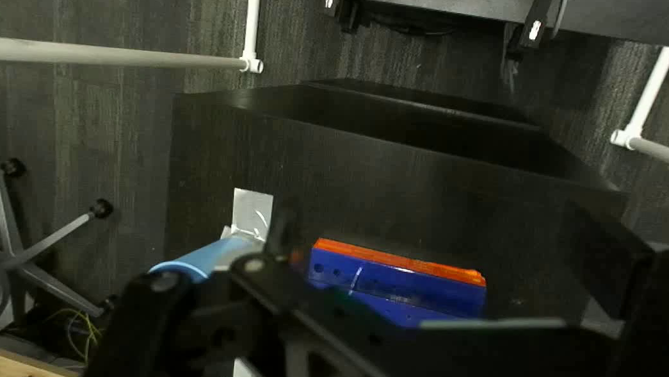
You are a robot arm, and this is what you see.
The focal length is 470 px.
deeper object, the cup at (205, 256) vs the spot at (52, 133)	spot at (52, 133)
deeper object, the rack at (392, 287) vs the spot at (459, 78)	spot at (459, 78)
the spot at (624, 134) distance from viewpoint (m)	1.233
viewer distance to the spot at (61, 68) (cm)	166.8
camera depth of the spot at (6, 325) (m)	1.833
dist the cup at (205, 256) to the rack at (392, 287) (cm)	19.6
